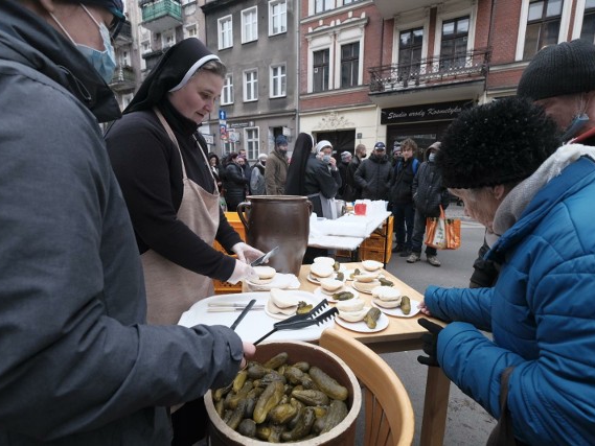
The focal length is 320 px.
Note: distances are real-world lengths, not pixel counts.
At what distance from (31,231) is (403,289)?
1.65 meters

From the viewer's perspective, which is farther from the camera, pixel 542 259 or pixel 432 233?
pixel 432 233

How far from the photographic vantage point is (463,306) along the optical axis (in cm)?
131

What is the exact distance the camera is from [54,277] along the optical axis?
0.43m

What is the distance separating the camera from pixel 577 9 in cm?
895

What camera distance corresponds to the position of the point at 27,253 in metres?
0.41

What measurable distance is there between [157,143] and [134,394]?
95 cm

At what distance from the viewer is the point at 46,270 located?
1.38 ft

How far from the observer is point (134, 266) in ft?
2.09

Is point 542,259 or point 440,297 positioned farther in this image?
point 440,297

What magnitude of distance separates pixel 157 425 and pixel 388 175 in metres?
5.84

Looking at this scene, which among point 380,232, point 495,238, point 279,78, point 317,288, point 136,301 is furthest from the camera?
point 279,78

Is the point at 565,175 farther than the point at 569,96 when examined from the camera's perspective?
No

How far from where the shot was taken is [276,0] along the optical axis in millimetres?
14759

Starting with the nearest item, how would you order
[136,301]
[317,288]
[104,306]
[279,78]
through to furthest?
1. [104,306]
2. [136,301]
3. [317,288]
4. [279,78]

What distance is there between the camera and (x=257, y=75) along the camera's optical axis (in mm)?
15734

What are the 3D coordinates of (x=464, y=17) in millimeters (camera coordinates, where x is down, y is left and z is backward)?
(-6928, -5634, -10540)

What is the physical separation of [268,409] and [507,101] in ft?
3.68

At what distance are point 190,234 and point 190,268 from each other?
150 millimetres

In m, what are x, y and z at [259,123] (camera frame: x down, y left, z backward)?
(-4.94, 1.86, -15.83)

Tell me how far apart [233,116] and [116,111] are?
17.0 metres

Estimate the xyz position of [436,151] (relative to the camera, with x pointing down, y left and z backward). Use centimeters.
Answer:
(-24, -48, -108)

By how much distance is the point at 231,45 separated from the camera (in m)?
16.6
